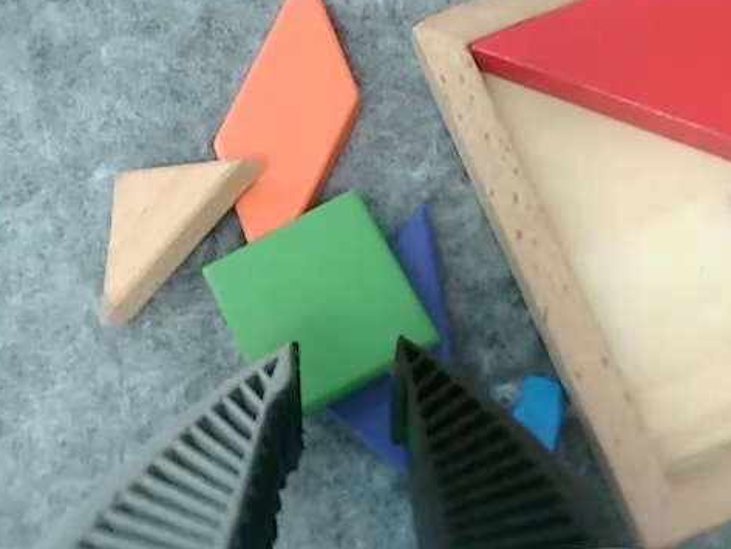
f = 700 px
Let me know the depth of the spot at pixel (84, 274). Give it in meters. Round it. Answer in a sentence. The depth of the spot at pixel (84, 274) is 0.16 meters.
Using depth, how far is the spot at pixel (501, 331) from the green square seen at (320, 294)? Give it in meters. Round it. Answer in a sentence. The green square seen at (320, 294) lies at a distance from the spot at pixel (501, 331) of about 0.04 meters.
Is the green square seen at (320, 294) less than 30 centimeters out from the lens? Yes.
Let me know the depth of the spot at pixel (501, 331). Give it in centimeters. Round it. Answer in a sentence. Measured from the camera, the spot at pixel (501, 331) is 15 centimeters away.
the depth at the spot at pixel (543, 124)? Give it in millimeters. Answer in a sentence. From where the picture was taken, the spot at pixel (543, 124) is about 158 millimeters away.
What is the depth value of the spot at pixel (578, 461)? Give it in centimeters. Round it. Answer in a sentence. The spot at pixel (578, 461) has a depth from the camera of 14 centimeters.
